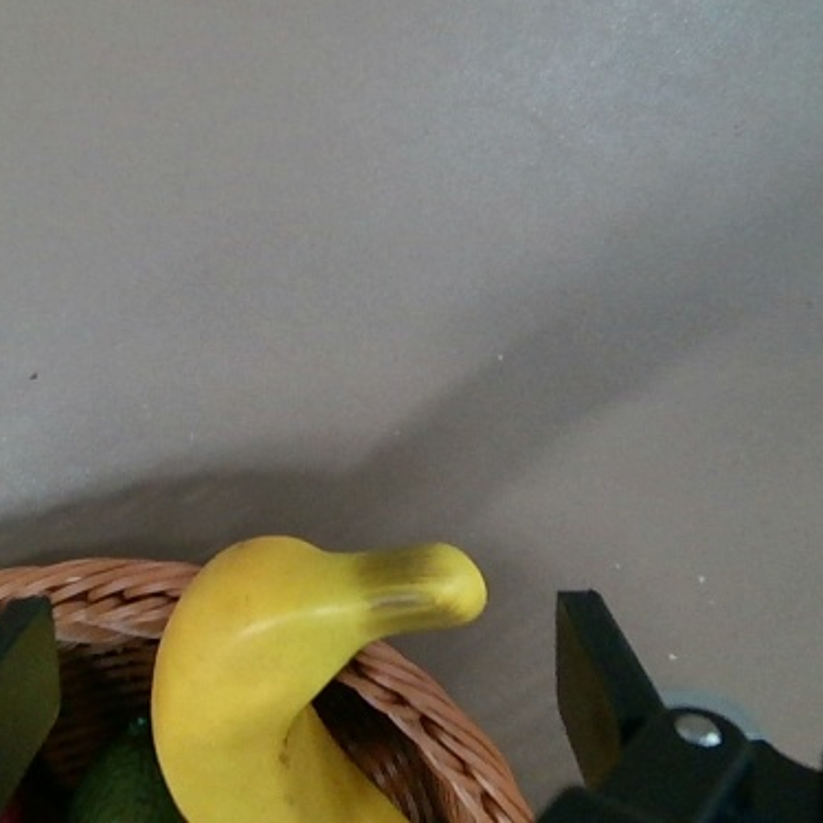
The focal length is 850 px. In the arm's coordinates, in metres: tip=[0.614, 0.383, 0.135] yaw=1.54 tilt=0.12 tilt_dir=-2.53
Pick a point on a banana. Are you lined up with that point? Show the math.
Banana: pixel (277, 613)
Spot straight below the gripper: (317, 578)
Gap right in the image ≈ -0.009 m
Gap up in the image ≈ -0.008 m
Image right, in the arm's axes = (cos(yaw), sin(yaw)) = (cos(1.54), sin(1.54)) = (0.031, 1.000)
Image up, in the arm's axes = (-sin(yaw), cos(yaw)) = (-1.000, 0.031)
Move = gap right · image right + gap up · image up = -0.009 · (0.031, 1.000) + (-0.008) · (-1.000, 0.031) = (0.008, -0.009) m
Target = tip + move = (0.614, 0.383) + (0.008, -0.009) = (0.622, 0.374) m
Distance to move = √(0.008² + (-0.009)²) = 0.012 m
Lined up (within 0.02 m)? 0.012 < 0.02, so yes
